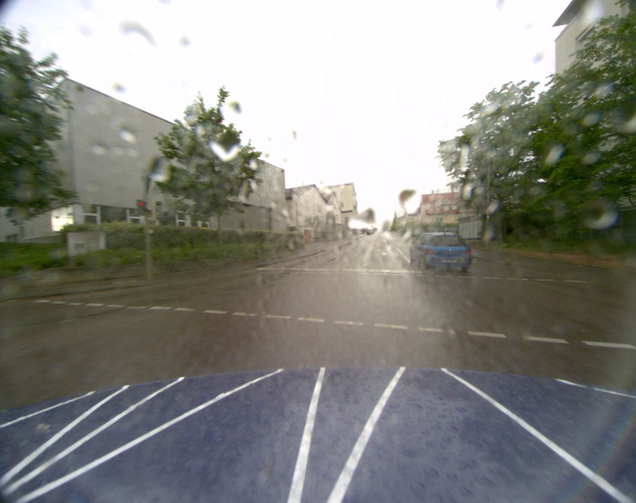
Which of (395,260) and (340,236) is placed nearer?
(395,260)

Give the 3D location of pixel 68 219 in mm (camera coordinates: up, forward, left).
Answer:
(2134, 16255, 16793)

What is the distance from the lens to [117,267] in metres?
9.61

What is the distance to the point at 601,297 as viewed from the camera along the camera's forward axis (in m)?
5.53

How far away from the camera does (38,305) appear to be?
6.83 metres

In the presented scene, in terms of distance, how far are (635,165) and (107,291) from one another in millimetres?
17345

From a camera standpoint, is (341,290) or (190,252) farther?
(190,252)

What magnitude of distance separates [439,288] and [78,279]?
1263cm

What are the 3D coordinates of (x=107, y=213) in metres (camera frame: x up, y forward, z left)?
(3.13, 19.86, 17.37)

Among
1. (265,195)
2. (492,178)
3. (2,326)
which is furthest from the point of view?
(265,195)

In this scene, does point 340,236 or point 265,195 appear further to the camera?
point 340,236

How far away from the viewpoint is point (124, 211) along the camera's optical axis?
2097cm

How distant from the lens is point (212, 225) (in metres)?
24.4

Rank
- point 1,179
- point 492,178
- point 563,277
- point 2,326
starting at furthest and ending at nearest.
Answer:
point 492,178
point 1,179
point 563,277
point 2,326

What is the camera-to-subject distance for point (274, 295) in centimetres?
668

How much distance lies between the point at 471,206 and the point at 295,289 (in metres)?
15.8

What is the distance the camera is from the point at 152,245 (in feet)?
37.6

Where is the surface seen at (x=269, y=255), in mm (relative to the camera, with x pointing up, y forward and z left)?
(-281, 15323, 3143)

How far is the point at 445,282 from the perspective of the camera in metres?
7.44

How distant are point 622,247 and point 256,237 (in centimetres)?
1960

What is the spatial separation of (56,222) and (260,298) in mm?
21047

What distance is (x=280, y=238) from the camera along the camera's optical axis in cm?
1877

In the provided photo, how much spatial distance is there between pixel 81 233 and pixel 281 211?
2265cm
